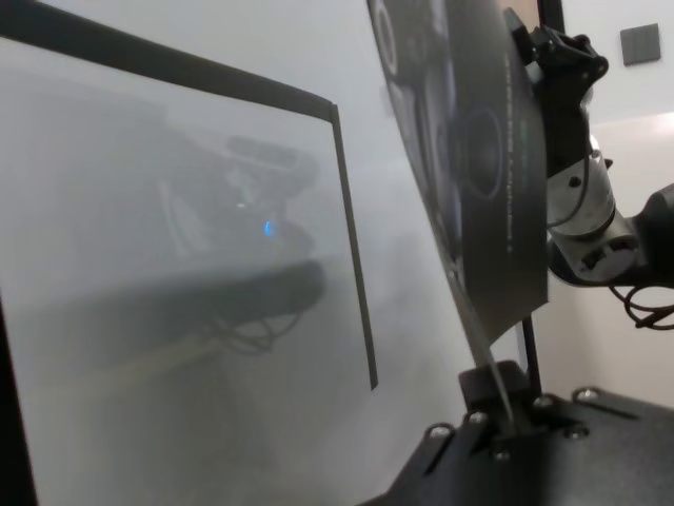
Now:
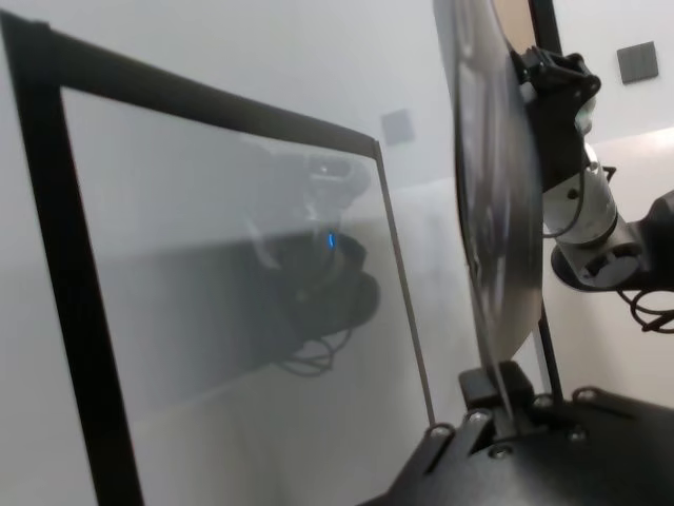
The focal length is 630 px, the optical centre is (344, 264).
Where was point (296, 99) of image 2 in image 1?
[238, 55]
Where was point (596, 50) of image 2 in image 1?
[600, 29]
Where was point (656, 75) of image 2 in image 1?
[658, 58]
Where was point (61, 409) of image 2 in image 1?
out of view
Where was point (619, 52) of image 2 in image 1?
[622, 32]
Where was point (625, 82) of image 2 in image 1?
[626, 64]
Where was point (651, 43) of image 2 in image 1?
[655, 25]
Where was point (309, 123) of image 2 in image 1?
[252, 80]
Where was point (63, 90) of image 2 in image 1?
out of view
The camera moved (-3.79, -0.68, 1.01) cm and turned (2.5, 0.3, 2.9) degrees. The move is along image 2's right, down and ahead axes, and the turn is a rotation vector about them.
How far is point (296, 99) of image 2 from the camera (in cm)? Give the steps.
Same point in image 1: (238, 55)
Lens distortion: small
With the camera's turn undone = (238, 55) rotated by (-2.5, -0.3, -2.9) degrees = (226, 91)
Parallax in x = 226 - 296 = -70 px
Pixels from centre = 226 - 344 = -118 px
Depth = (focal length * move right - pixels from centre * move ahead) / parallax = (630 * (-3.79) - (-118) * 1.01) / (-70) = (-2387.7 - (-119.18)) / (-70) = -2268.52 / (-70) = 32.4 cm
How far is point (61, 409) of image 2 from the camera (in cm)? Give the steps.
Same point in image 1: out of view, so can't triangulate
Depth ≈ 15.6 cm
